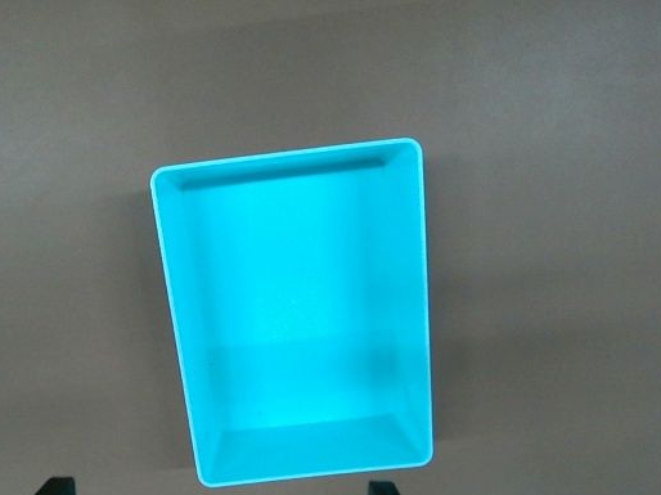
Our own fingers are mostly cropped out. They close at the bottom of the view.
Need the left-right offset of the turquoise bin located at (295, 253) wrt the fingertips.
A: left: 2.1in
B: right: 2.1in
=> B: right: 2.1in
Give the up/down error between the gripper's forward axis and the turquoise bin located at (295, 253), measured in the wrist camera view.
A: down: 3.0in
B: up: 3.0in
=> B: up: 3.0in
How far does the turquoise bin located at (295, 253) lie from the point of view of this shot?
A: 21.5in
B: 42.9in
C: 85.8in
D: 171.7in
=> A: 21.5in
